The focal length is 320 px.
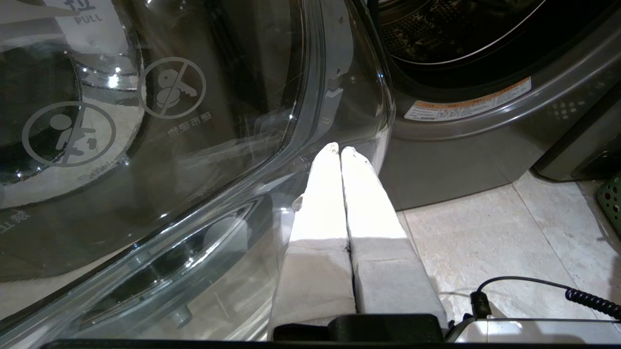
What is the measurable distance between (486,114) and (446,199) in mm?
293

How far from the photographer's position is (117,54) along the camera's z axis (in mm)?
344

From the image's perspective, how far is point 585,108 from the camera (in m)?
0.641

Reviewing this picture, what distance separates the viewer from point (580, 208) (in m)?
0.840

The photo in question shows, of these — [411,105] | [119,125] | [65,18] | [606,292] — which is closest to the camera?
[65,18]

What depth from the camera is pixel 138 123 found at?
42.1 cm

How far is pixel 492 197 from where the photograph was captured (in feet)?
2.802

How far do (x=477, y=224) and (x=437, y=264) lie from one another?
0.542ft

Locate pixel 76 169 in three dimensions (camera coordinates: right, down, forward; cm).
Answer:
(-33.1, -0.8, 45.1)

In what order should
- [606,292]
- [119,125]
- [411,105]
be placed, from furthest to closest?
1. [606,292]
2. [411,105]
3. [119,125]

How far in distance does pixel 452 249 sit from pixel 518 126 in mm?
321

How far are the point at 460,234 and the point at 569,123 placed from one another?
0.337 meters

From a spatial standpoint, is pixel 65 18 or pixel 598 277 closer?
pixel 65 18

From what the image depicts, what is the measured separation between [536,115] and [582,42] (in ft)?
0.439

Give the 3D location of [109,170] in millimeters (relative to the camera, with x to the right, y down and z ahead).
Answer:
(-293, -7, 466)

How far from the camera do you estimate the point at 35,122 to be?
391 millimetres

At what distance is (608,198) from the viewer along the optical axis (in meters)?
0.811

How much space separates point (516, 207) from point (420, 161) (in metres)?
0.401

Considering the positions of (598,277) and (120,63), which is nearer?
(120,63)

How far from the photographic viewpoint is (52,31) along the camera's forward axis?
31.1cm

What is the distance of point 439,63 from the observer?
60.1 cm

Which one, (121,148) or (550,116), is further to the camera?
(550,116)

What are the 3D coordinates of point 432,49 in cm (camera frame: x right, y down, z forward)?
(25.8, -26.4, 66.0)
